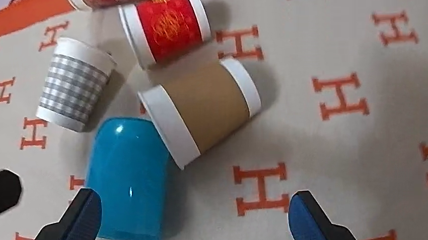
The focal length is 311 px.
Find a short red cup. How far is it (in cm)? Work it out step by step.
Location: (167, 27)
Edges: (129, 40), (206, 16)
Apparent size = √((206 − 129)² + (40 − 16)²) = 81 px
Real size ≈ 7.7 cm
Distance = focal length × real size / apparent size = 311 × 7.7 / 81 = 29.6 cm
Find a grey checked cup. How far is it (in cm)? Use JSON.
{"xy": [75, 85], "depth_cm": 28.8}
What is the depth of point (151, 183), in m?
0.240
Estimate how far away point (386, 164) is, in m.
0.226
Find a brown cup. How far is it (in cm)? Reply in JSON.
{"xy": [200, 107], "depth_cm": 23.2}
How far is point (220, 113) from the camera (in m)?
0.237
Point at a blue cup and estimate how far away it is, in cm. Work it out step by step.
Location: (127, 181)
Edges: (87, 172), (169, 186)
Apparent size = √((169 − 87)² + (186 − 172)²) = 83 px
Real size ≈ 6.8 cm
Distance = focal length × real size / apparent size = 311 × 6.8 / 83 = 25.5 cm
